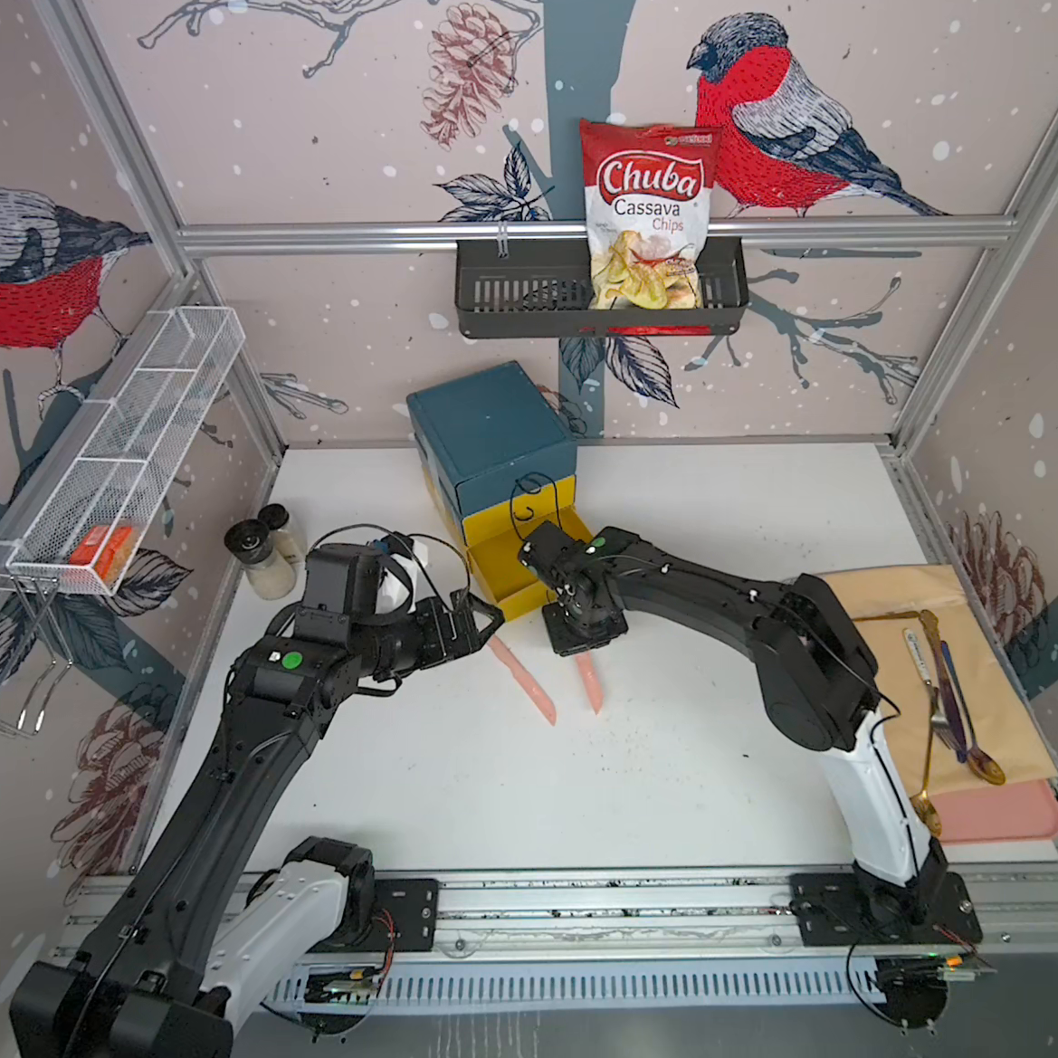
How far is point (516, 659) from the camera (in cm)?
95.2
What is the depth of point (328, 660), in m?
0.53
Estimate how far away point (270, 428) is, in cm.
122.0
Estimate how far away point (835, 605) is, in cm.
57.3
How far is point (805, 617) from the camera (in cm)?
59.3
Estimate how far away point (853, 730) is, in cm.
57.5
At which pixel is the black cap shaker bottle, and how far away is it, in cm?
(250, 540), 94.9 cm
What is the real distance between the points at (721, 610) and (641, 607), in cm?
10.0
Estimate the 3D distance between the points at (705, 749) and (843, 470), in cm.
59.8
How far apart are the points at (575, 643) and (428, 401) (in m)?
0.42
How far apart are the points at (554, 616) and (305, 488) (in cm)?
57.3
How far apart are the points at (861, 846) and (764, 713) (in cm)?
19.6
